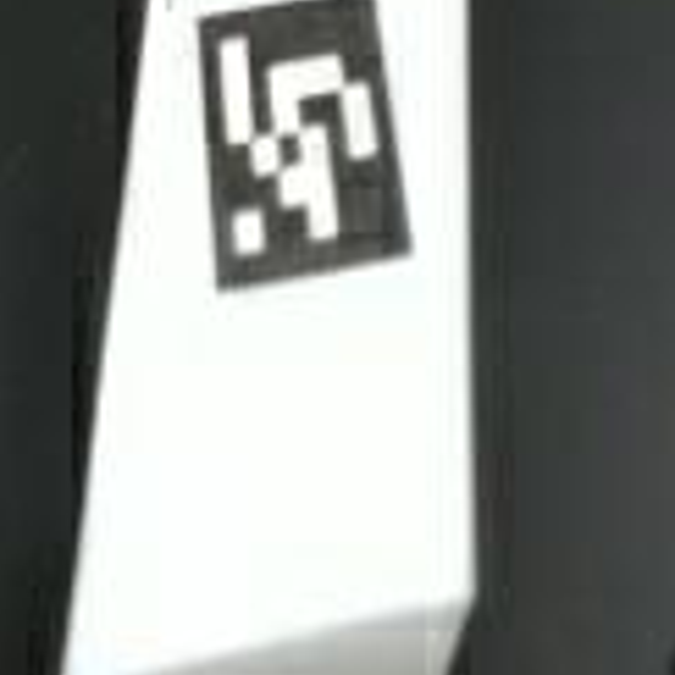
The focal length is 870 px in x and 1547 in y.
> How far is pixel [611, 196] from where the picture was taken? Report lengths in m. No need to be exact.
0.13 meters
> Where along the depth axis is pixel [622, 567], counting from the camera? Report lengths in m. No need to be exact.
0.12 meters
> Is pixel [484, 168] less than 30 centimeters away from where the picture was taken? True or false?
true
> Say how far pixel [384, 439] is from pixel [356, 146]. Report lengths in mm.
19 millimeters
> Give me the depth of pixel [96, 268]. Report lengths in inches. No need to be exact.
5 inches
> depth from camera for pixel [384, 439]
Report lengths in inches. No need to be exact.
3 inches
